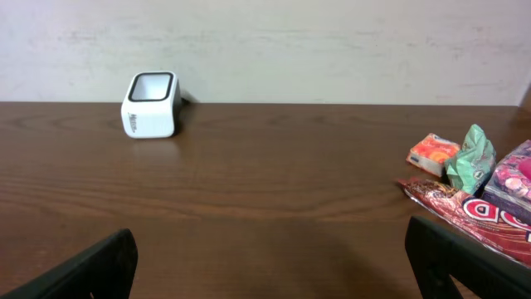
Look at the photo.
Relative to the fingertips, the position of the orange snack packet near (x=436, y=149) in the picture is higher.
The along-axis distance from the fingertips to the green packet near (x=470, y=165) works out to 225 mm.
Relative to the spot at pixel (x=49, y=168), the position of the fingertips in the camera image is lower.
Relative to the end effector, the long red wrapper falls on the right.
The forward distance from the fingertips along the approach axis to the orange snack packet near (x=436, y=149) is 289 mm.
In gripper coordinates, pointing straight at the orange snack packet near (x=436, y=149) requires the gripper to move down.
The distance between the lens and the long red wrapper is 302 mm.
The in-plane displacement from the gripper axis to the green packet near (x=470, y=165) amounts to 259 mm right and 87 mm down.
